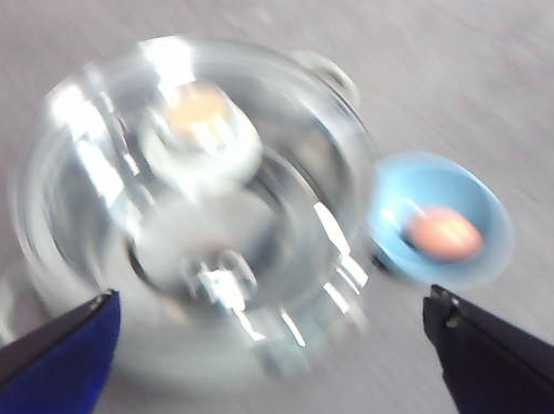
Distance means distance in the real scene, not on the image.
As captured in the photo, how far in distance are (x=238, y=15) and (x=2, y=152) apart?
313 millimetres

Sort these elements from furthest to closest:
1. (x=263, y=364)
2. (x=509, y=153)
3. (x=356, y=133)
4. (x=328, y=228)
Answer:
(x=509, y=153), (x=328, y=228), (x=356, y=133), (x=263, y=364)

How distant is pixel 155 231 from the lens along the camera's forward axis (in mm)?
425

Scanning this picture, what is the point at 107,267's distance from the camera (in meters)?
0.394

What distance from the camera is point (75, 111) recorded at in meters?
0.351

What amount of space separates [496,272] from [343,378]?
0.575ft

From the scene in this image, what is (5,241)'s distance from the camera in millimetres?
449

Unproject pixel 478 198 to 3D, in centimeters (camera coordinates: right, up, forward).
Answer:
(17.6, 0.8, 43.3)

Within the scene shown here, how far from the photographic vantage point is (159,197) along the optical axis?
1.420 ft

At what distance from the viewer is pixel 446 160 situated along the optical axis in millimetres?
514

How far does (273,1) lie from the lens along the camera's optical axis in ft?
2.053

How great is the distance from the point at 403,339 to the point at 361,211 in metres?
0.137

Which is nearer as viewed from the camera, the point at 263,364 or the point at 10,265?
the point at 263,364

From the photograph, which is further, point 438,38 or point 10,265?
point 438,38

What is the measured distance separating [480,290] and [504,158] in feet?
0.514

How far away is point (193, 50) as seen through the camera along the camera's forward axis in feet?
1.266

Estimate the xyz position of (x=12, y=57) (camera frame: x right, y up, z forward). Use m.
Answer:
(-0.299, 0.170, 0.559)

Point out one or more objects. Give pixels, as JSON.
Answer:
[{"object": "steamer", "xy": [192, 204]}]
